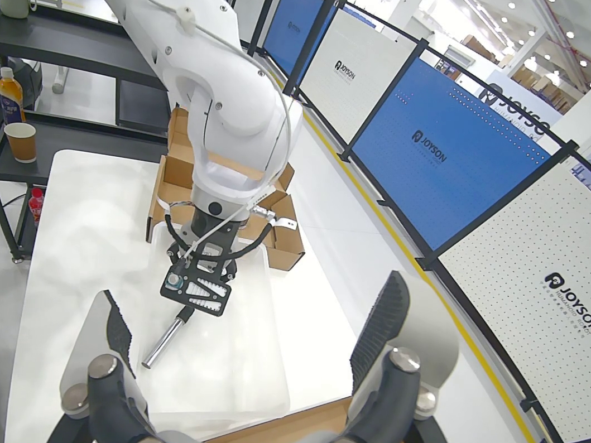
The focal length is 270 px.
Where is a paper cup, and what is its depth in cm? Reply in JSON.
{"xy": [20, 133], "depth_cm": 67.0}
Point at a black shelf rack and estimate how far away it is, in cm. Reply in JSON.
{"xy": [57, 37], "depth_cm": 61.6}
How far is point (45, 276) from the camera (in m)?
0.389
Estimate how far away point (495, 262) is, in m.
1.575
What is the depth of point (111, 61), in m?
0.630
